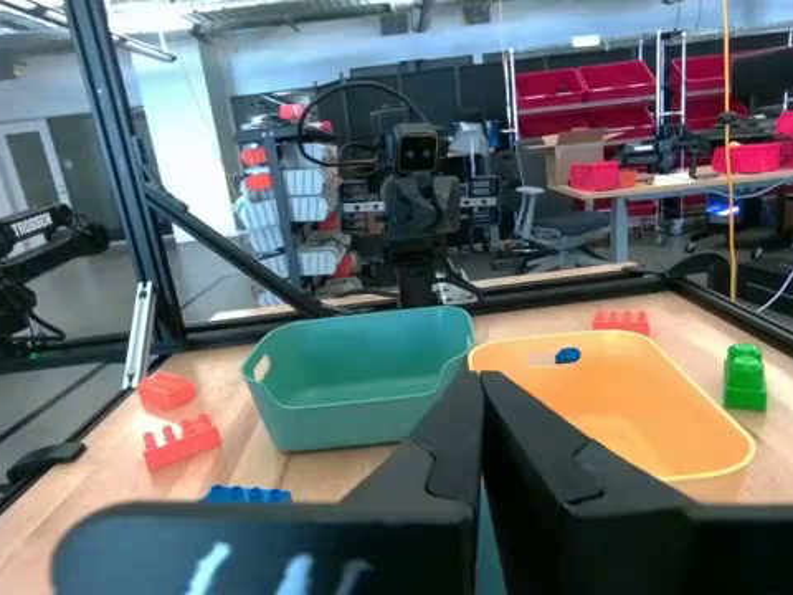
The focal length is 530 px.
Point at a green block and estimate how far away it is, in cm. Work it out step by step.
Pixel: (744, 366)
Endpoints: (745, 344), (745, 409)
Apparent size = 409 − 344 = 65 px
Actual size ≈ 5.6 cm
Distance = focal length × actual size / apparent size = 530 × 5.6 / 65 = 45.7 cm
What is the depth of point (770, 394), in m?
0.459
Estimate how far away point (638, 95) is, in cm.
414.9
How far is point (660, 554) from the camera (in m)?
0.038
